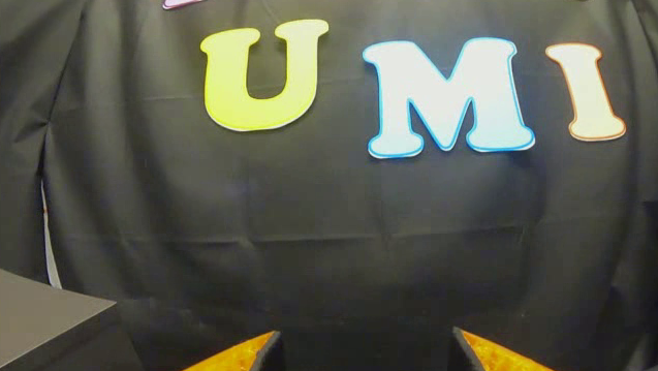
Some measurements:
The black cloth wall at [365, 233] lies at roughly 67 centimetres from the camera.
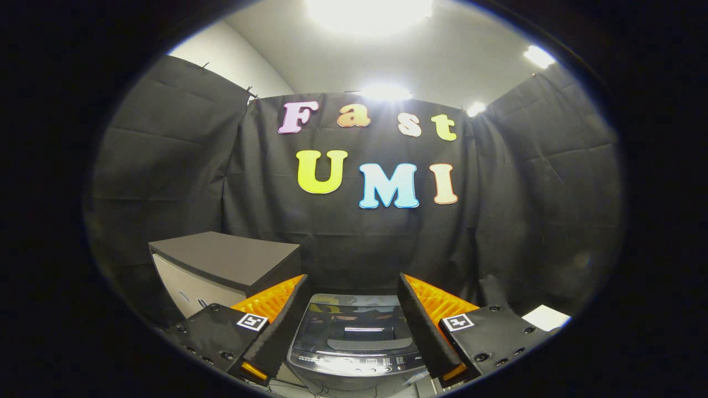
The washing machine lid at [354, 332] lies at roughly 37 centimetres from the camera.
